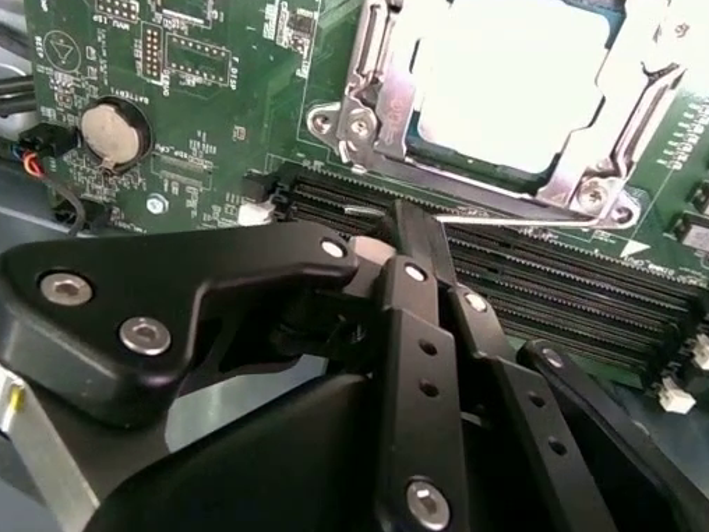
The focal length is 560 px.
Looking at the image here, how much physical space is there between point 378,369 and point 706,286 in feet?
0.44

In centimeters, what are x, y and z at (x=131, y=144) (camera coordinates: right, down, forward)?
(-7.2, -3.9, 18.1)

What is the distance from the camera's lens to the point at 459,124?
6.02 inches

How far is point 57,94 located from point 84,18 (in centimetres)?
2.9

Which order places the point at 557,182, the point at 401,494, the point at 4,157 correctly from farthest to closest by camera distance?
1. the point at 4,157
2. the point at 557,182
3. the point at 401,494

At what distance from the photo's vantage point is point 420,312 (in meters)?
0.11

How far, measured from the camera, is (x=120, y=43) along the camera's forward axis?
0.557 feet

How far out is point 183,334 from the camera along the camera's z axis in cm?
7.7

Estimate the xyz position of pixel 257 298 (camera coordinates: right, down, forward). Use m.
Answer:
(-0.017, 0.006, 0.099)

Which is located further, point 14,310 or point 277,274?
point 277,274

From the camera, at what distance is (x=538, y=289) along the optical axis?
183mm

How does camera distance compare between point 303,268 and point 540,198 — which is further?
point 540,198

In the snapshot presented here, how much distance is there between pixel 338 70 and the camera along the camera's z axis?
0.525ft

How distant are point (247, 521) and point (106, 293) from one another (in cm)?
3.7

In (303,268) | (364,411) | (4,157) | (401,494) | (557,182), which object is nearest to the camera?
(401,494)

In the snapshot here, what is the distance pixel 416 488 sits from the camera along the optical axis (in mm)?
65

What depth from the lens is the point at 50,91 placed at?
0.18 metres

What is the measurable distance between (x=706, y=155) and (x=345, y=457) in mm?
137

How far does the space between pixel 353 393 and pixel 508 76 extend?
98mm

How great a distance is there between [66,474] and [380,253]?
83 millimetres

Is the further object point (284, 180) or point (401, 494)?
point (284, 180)

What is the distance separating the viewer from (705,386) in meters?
0.17

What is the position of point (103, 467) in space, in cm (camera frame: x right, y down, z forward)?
(-3.0, 2.4, 6.6)
